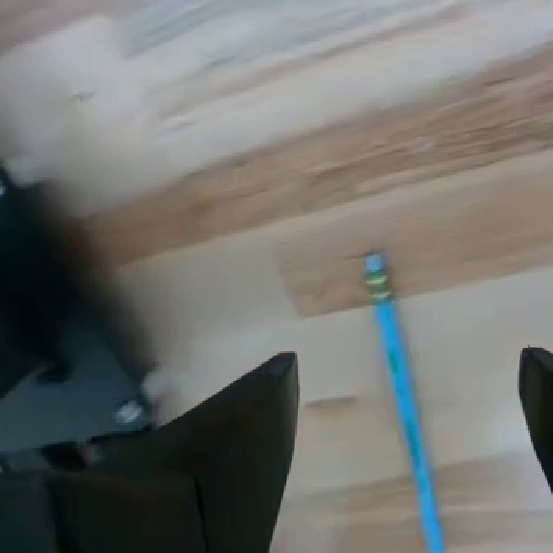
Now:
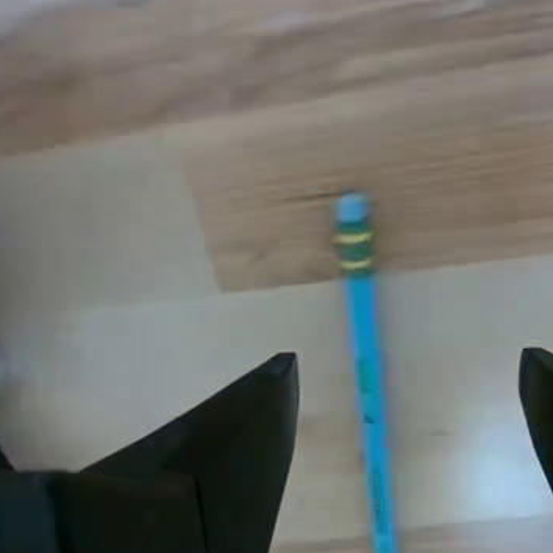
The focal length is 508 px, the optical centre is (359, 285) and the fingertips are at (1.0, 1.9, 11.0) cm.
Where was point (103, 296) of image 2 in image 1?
[227, 327]
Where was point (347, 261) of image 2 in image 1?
[375, 294]
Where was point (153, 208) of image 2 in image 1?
[255, 272]
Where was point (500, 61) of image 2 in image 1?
[449, 174]
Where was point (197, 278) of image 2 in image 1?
[282, 312]
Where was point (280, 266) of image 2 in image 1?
[334, 299]
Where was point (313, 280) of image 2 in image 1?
[355, 306]
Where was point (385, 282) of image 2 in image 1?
[400, 304]
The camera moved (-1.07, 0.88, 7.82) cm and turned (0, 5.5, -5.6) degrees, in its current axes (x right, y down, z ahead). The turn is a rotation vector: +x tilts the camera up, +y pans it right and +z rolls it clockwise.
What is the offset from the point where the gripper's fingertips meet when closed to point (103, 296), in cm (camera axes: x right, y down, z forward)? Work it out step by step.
Same point in image 1: (227, 327)
Lens distortion: small
Without the rotation = (227, 327) rotated by (0, -5.5, 5.6) degrees = (170, 312)
Disparity in x = 170 - 103 = 67 px
Pixels from centre = 170 - 359 = -189 px
Depth = (focal length * move right - pixels from centre * move ahead) / disparity = (508 * (-1.07) - (-189) * 7.82) / 67 = (-543.56 - (-1477.98)) / 67 = 934.42 / 67 = 13.9 cm
Right of the camera = (x - centre x) * depth / focal length = (103 - 359) * 13.9 / 508 = -7.0 cm
Down from the camera = (y - centre y) * depth / focal length = (296 - 285) * 13.9 / 508 = 0.3 cm
From the fingertips = (right, down, depth) - fingertips = (-7.0, 0.3, 13.9) - (1.0, 1.9, 11.0) = (-8.0, -1.6, 2.9) cm
Between the fingers? no
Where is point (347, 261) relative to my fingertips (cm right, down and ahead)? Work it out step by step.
Same point in image 1: (375, 294)
Lens distortion: small
Without the rotation = (375, 294) rotated by (0, -5.5, 5.6) degrees = (325, 293)
Disparity in y = 293 - 261 = 32 px
Pixels from centre = 293 - 285 = 8 px
Depth = (focal length * move down - pixels from centre * move ahead) / disparity = (508 * 0.88 - 8 * 7.82) / 32 = (447.04 - 62.56) / 32 = 384.48 / 32 = 12.0 cm
Right of the camera = (x - centre x) * depth / focal length = (347 - 359) * 12.0 / 508 = -0.3 cm
Down from the camera = (y - centre y) * depth / focal length = (261 - 285) * 12.0 / 508 = -0.6 cm
From the fingertips = (right, down, depth) - fingertips = (-0.3, -0.6, 12.0) - (1.0, 1.9, 11.0) = (-1.3, -2.5, 1.0) cm
Between the fingers? no
